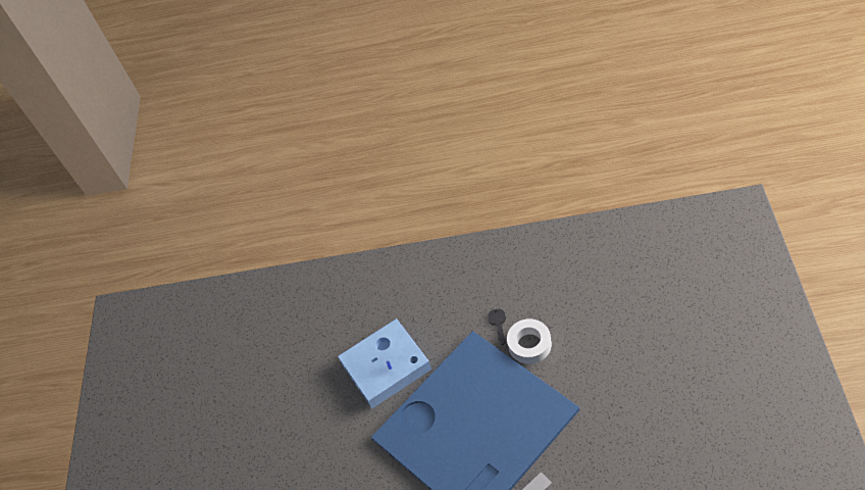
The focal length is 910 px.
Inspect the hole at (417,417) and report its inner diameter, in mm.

46

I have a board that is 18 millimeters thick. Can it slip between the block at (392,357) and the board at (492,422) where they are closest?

no

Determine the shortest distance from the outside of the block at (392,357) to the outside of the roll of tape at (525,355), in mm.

105

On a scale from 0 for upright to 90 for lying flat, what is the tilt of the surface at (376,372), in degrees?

90

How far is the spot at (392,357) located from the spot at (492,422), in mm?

159

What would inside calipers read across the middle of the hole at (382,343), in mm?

20

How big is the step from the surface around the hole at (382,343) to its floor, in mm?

12

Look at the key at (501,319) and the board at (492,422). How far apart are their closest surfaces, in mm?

10

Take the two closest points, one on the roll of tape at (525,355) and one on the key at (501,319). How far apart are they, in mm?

4

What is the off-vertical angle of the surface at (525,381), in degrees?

90

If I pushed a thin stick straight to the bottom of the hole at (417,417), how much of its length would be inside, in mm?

5

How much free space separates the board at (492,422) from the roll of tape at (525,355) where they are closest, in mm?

5

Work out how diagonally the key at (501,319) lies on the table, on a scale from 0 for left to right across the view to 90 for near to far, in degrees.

83

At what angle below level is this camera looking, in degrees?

53

